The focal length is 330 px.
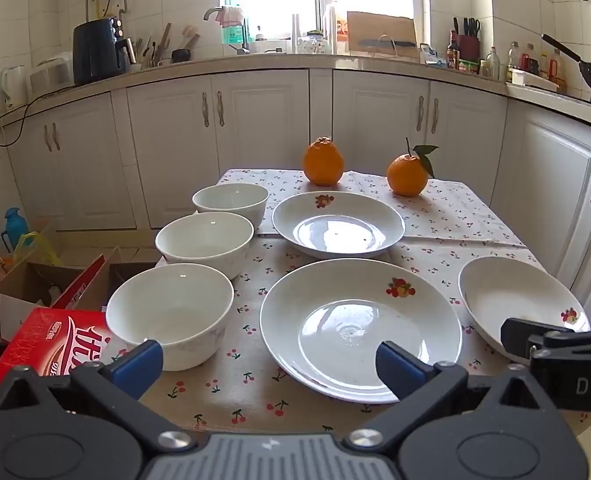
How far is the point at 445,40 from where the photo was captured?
4.511 ft

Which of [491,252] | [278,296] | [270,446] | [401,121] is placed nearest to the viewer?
[270,446]

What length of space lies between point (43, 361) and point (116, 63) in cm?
130.5

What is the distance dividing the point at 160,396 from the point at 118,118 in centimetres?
133.8

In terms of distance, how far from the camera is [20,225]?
117.8 cm

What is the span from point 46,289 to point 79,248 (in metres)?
0.746

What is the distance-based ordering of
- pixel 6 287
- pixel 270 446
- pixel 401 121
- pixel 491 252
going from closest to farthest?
pixel 270 446, pixel 491 252, pixel 6 287, pixel 401 121

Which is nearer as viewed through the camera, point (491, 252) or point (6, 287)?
point (491, 252)

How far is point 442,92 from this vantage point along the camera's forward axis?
43.52 inches

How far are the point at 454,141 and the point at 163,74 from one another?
119.1cm

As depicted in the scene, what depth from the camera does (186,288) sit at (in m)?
0.296

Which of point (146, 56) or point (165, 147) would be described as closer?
point (165, 147)

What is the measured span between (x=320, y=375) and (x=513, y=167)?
1305 mm

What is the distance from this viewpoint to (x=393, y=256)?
16.53 inches

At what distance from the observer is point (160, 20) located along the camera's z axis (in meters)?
1.367

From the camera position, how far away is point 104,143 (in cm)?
125.0

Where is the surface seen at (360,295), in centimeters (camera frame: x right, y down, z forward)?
(6.9, 5.8, 33.8)

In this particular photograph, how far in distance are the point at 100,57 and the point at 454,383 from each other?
1.577 meters

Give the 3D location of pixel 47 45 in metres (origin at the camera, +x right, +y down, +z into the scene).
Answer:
(-1.439, -1.229, 1.273)

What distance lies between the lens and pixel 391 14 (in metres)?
1.419

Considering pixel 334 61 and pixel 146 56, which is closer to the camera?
pixel 334 61

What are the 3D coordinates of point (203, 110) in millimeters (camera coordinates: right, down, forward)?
(-357, -521, 1193)

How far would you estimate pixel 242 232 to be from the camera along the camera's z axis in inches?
15.22
